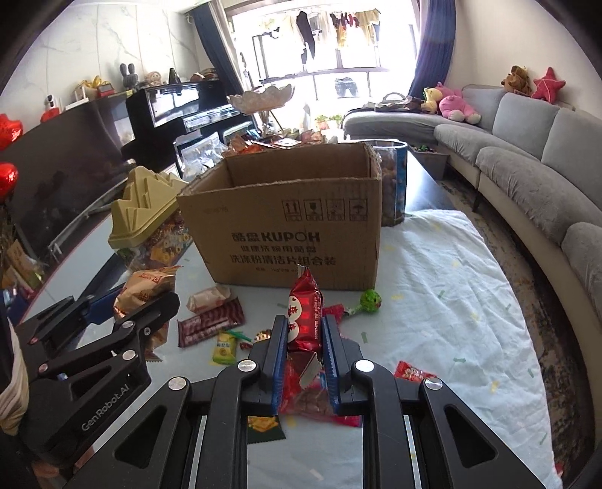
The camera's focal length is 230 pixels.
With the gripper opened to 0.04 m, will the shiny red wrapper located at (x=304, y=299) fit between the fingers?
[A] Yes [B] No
[A] Yes
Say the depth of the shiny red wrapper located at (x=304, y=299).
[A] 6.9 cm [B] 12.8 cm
[B] 12.8 cm
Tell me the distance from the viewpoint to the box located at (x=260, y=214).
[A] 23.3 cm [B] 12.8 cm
[A] 23.3 cm
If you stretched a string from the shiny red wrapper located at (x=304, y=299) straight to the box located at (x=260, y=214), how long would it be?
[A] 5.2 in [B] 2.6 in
[A] 5.2 in
